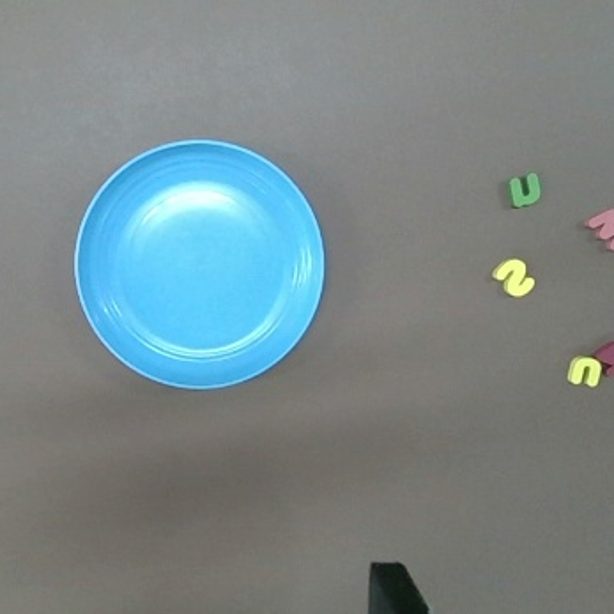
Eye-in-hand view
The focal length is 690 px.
From this photo, how wide is the blue plate (inches)? Reply in plain English.
Answer:
It measures about 7.7 in.
What distance separates the blue plate from the camera (inches)? Reply in plain English.
Answer:
22.0 in from the camera.
